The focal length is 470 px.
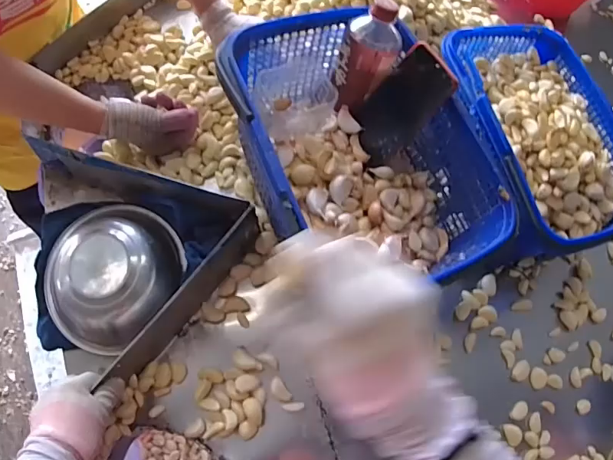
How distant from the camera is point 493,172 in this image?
47.6 centimetres

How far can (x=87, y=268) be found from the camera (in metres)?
0.51

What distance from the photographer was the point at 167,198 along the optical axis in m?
0.55

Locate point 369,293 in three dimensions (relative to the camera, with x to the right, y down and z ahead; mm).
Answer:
(39, 40, 291)

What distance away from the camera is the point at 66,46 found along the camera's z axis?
670mm

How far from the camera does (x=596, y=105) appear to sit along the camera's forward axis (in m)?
0.57

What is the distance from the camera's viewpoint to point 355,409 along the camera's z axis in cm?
29.2

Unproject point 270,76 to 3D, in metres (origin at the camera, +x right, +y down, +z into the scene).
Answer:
(-0.045, -0.192, 0.566)

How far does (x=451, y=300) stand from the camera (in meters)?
0.60

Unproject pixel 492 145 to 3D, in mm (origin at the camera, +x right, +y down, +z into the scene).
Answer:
(213, -94, 500)

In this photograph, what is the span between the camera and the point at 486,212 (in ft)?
1.63

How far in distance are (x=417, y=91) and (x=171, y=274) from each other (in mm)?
701

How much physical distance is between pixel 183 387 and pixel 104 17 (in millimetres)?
622

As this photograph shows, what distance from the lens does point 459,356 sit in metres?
0.56
